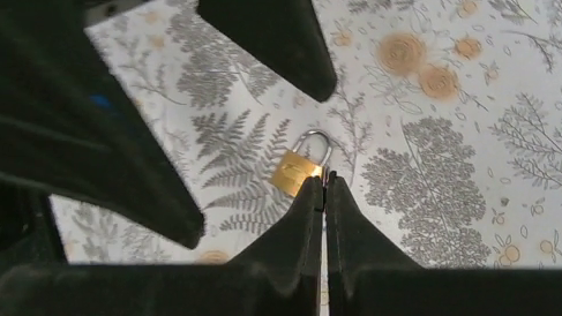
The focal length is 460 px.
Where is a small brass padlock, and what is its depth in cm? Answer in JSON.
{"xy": [290, 174], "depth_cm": 35.8}
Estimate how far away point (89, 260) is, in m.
0.382
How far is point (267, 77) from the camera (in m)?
0.400
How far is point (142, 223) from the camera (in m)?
0.132
